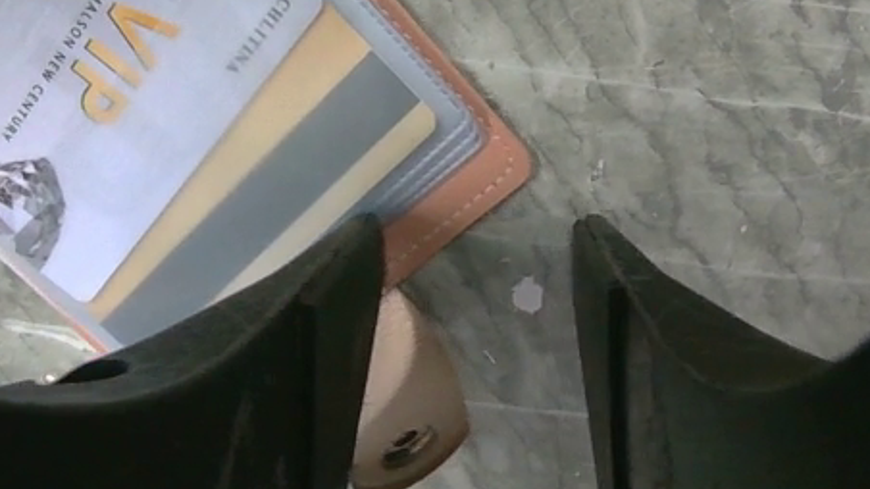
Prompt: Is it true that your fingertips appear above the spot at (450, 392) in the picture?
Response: yes

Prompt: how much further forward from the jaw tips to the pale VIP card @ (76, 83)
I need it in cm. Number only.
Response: 1.6

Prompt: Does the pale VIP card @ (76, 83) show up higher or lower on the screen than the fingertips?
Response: higher

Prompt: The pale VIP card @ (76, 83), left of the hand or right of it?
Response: left

